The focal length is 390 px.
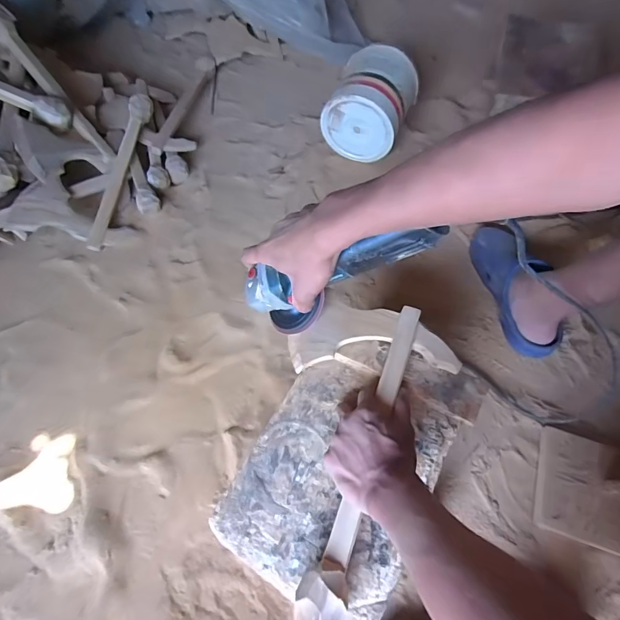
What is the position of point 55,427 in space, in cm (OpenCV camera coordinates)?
(-43.2, 19.9, 66.3)

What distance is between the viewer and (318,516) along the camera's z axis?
0.449 meters

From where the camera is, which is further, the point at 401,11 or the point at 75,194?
the point at 401,11

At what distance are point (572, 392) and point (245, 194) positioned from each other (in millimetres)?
763

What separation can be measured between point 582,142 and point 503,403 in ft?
1.717

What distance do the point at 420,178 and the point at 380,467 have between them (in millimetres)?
279

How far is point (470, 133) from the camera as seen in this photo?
27.9cm

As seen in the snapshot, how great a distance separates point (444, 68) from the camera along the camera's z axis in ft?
3.804

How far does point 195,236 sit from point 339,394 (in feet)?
1.717

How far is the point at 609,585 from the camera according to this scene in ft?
1.758

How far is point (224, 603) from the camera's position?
1.783ft

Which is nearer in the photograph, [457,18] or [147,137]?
[147,137]

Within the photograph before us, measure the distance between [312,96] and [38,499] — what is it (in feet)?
3.522

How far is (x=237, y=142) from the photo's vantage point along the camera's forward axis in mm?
1003

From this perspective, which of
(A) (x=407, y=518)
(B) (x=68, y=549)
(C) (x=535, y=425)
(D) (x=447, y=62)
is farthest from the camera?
(D) (x=447, y=62)

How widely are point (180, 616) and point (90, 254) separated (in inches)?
26.54

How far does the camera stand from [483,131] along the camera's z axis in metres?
0.270

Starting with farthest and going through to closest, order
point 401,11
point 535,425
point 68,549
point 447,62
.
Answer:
point 401,11
point 447,62
point 535,425
point 68,549

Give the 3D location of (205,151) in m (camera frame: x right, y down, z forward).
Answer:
(-0.261, -0.397, 0.979)

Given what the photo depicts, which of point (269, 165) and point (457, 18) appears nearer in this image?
point (269, 165)

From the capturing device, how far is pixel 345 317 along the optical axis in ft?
1.779

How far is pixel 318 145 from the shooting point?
3.239 ft

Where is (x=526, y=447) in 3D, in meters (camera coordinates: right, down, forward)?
(0.349, 0.222, 0.631)
